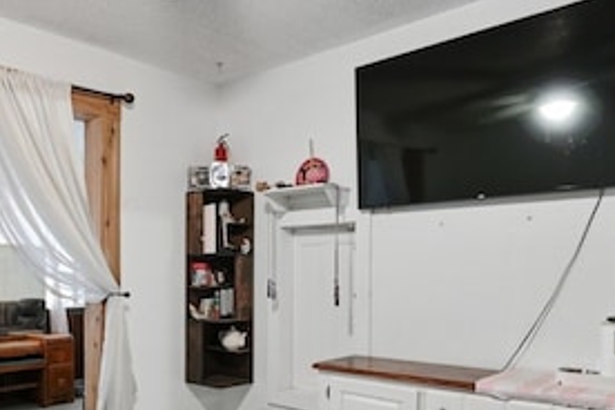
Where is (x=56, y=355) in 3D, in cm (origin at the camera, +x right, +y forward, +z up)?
(-237, 514, -142)

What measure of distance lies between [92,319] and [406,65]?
7.36ft

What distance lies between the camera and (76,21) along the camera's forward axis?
3.09 meters

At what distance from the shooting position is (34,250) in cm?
290

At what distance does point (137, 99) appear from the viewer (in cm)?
366

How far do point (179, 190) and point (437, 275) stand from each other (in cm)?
174

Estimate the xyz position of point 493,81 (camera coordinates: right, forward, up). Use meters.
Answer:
(0.82, 2.98, 0.55)

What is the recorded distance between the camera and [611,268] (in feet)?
8.78

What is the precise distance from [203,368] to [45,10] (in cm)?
228

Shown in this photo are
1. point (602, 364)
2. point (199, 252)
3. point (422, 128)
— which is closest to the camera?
point (602, 364)

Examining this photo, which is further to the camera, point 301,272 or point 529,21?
point 301,272

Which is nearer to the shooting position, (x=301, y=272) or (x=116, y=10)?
(x=116, y=10)

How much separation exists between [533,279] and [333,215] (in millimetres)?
1169

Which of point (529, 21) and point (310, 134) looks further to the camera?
point (310, 134)

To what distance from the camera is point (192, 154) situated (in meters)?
4.00

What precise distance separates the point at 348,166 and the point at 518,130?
964 millimetres

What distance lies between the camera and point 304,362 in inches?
143

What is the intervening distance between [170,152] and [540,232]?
2221 mm

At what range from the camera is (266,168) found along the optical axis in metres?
3.91

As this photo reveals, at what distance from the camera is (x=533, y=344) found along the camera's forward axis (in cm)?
283

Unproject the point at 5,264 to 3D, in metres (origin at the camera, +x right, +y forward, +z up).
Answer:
(-3.01, 5.43, -0.59)

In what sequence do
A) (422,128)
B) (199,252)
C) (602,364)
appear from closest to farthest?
(602,364) < (422,128) < (199,252)

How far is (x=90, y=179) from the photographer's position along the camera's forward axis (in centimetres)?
343
